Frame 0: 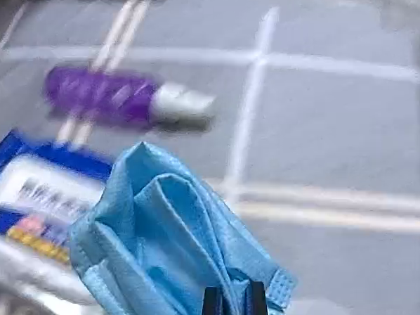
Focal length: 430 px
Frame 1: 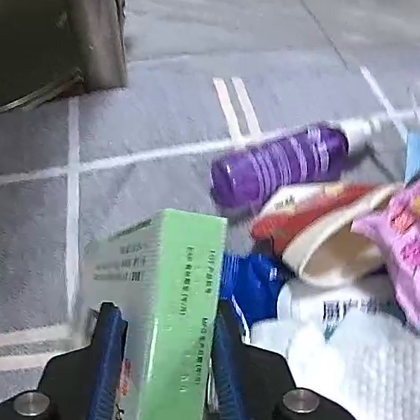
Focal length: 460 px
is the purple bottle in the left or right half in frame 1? Right
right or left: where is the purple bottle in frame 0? Left
